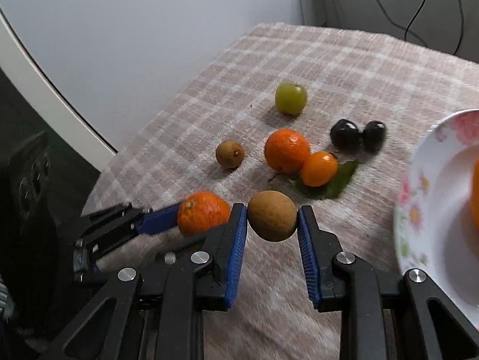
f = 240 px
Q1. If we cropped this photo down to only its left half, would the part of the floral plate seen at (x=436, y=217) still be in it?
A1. no

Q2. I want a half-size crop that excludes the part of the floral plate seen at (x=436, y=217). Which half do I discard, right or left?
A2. right

